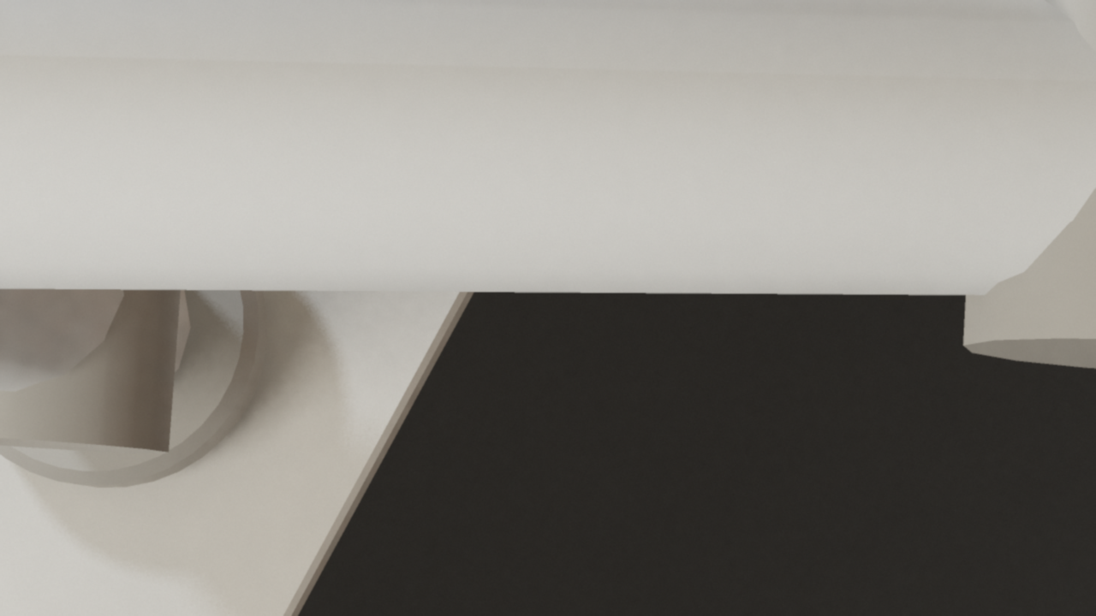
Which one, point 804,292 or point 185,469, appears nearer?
point 804,292

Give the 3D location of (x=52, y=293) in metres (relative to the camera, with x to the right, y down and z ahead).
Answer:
(-0.114, -0.003, 0.694)

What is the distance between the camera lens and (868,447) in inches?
67.02

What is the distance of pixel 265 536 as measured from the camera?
0.90m

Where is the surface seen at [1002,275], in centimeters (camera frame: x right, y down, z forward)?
(7.9, -0.6, 52.0)

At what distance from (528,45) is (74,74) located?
0.242ft

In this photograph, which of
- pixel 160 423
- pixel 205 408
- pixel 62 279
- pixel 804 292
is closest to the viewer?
pixel 62 279

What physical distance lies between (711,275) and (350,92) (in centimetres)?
7.2

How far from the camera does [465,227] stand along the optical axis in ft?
1.61

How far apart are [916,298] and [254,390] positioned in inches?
34.11

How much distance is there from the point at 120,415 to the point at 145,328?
2.3 cm

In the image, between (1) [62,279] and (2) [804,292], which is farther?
(2) [804,292]

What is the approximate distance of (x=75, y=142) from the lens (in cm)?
47.0

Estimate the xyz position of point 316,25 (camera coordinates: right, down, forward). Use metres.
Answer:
(-0.037, -0.045, 0.484)

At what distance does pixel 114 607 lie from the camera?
2.940 ft

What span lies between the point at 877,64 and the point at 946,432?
3.996 ft

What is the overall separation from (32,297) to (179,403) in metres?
0.19

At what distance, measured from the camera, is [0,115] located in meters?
0.47

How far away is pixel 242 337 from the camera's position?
868mm

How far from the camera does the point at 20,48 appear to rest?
1.541 ft

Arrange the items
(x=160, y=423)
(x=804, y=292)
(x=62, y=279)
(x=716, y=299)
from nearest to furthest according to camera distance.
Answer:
1. (x=62, y=279)
2. (x=804, y=292)
3. (x=160, y=423)
4. (x=716, y=299)

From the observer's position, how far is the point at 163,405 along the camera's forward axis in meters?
0.77

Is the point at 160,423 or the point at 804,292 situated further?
the point at 160,423
